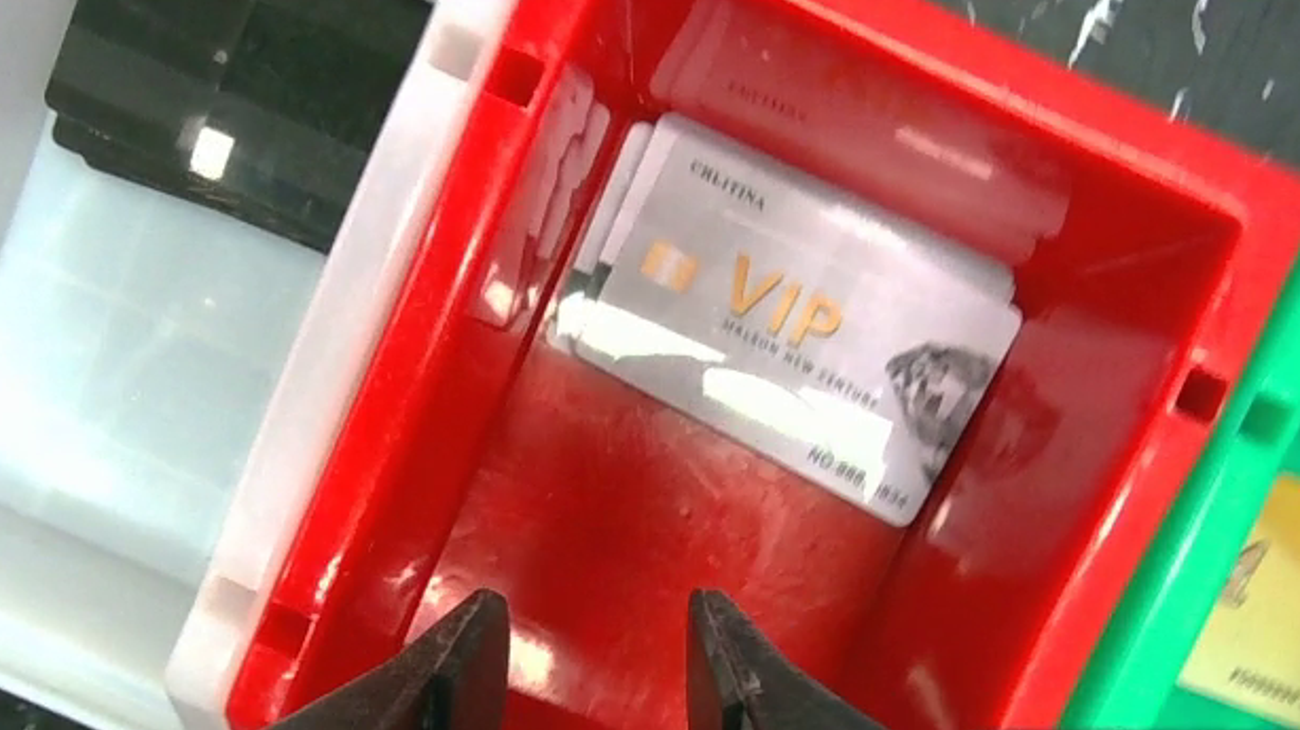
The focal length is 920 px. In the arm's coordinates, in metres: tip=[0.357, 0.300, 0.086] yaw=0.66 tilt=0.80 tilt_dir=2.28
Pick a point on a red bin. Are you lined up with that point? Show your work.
Red bin: pixel (521, 481)
Where the gripper would land if lowered straight down: (614, 555)
Gap right in the picture ≈ -0.021 m
Gap up in the picture ≈ 0.017 m
Picture right, in the arm's axes = (cos(yaw), sin(yaw)) = (cos(0.66), sin(0.66)) = (0.790, 0.613)
Picture up, in the arm's axes = (-sin(yaw), cos(yaw)) = (-0.613, 0.790)
Move = gap right * picture right + gap up * picture up = -0.021 * (0.790, 0.613) + 0.017 * (-0.613, 0.790) = (-0.027, 0.001) m
New position = tip + move = (0.357, 0.300) + (-0.027, 0.001) = (0.330, 0.301) m
Length of the move = sqrt((-0.027)^2 + 0.001^2) = 0.027 m
Lined up (within 0.02 m)? 0.027 >= 0.02, so no
